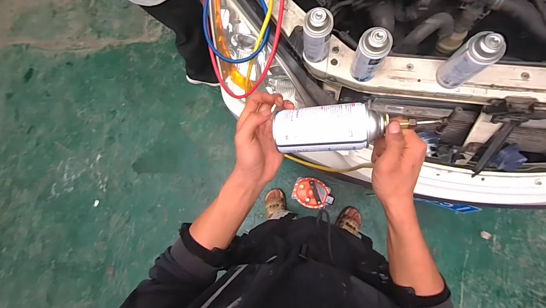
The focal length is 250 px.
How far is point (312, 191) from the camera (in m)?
1.272
